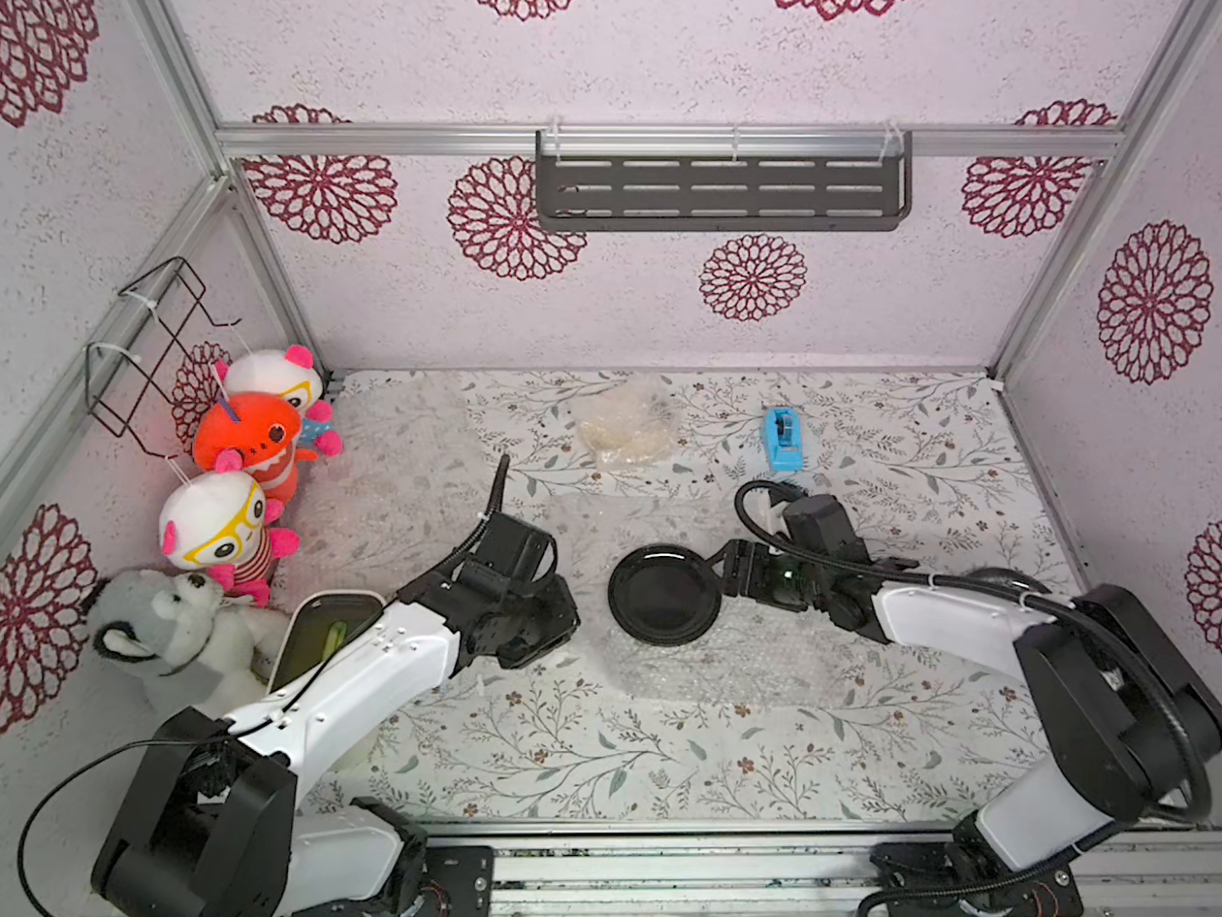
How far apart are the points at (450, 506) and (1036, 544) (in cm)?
84.9
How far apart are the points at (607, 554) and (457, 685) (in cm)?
26.2
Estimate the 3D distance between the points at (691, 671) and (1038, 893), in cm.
41.7
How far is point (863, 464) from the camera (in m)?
1.125
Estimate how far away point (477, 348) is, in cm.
124.7
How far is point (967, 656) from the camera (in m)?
0.590
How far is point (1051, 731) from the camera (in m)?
0.498
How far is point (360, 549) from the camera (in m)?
1.021
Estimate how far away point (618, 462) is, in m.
1.080
